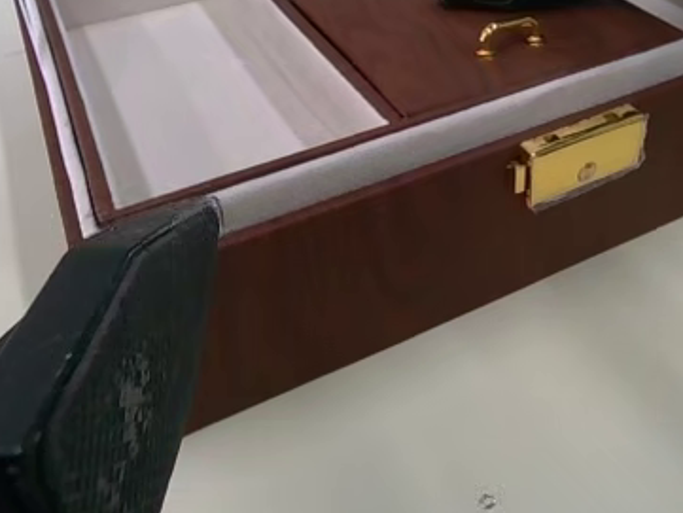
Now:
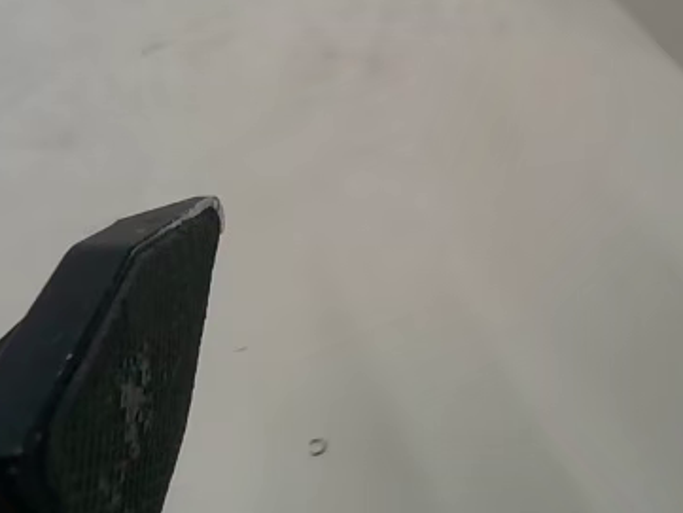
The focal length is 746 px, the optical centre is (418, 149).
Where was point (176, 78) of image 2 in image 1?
out of view
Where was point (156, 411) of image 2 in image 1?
on the gripper
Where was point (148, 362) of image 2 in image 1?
on the gripper
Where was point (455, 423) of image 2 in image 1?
out of view
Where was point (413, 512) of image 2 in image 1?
out of view
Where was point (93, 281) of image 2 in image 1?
on the gripper
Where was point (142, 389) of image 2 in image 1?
on the gripper
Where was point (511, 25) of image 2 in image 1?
out of view
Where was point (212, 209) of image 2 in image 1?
on the gripper
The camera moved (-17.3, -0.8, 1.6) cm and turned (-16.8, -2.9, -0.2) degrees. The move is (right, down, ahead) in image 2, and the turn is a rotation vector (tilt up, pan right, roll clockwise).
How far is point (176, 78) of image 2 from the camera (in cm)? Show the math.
In image 1: out of view, so can't triangulate
Estimated depth ≈ 21.5 cm
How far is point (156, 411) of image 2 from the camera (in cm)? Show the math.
In image 1: it moves with the camera, so can't triangulate
Estimated depth ≈ 7.5 cm
